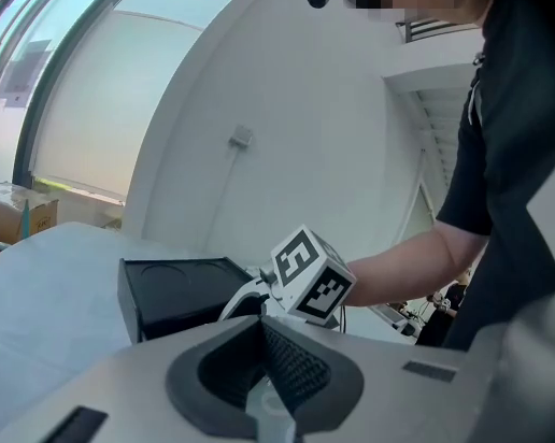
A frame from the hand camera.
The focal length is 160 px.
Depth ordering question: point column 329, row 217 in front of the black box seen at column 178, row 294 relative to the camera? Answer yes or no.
No.
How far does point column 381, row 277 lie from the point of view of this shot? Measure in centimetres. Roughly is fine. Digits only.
20
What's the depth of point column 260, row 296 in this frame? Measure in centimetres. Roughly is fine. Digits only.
20
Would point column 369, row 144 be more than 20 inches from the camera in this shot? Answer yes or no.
Yes.
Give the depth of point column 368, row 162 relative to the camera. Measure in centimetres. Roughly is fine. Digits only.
113
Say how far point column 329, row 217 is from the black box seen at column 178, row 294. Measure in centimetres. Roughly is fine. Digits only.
100
